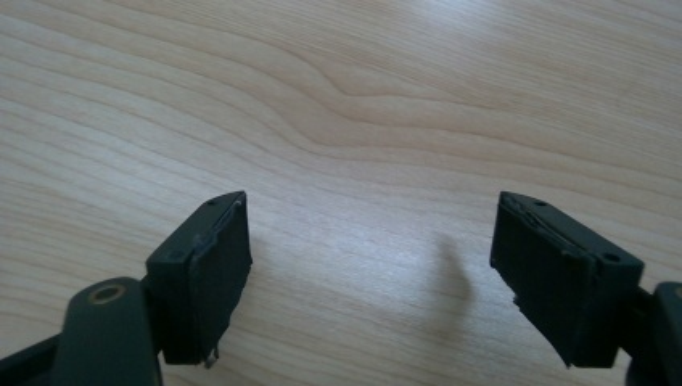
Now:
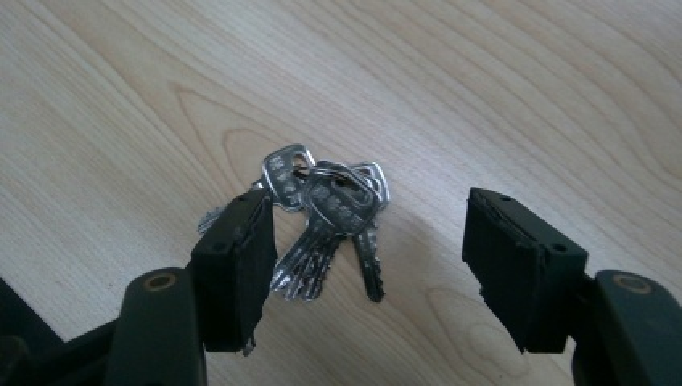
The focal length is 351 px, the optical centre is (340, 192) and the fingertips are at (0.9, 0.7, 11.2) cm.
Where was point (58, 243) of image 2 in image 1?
out of view
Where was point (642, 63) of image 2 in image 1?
[269, 56]
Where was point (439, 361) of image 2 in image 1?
out of view
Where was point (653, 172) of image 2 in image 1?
[303, 148]
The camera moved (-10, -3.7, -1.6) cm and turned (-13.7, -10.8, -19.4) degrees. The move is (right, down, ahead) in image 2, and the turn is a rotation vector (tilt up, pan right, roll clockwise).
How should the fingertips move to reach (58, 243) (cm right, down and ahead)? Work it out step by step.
In image 1: out of view, so can't triangulate
Depth ~ 13.7 cm
Right of the camera = (x - centre x) * depth / focal length = (58 - 340) * 13.7 / 351 = -11.0 cm
Down from the camera = (y - centre y) * depth / focal length = (243 - 192) * 13.7 / 351 = 2.0 cm
From the fingertips = (right, down, depth) - fingertips = (-11.0, 2.0, 13.7) - (0.9, 0.7, 11.2) = (-11.9, 1.3, 2.5) cm
If I closed now, would that point be between the fingertips? no
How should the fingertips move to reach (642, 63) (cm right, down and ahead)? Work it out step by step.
In image 1: (269, 56)
Lens distortion: small
Corrected for the turn = (269, 56) rotated by (13.7, 10.8, 19.4) degrees = (401, -57)
Parallax in x = 401 - 642 = -241 px
Pixels from centre = 401 - 340 = 61 px
Depth = (focal length * move right - pixels from centre * move ahead) / parallax = (351 * (-10) - 61 * (-1.6)) / (-241) = (-3510 - (-97.6)) / (-241) = -3412.4 / (-241) = 14.2 cm
Right of the camera ~ 12.4 cm
Down from the camera ~ -5.2 cm
From the fingertips = (right, down, depth) - fingertips = (12.4, -5.2, 14.2) - (0.9, 0.7, 11.2) = (11.5, -5.9, 3.0) cm
If I closed now, would that point be between the fingertips? no
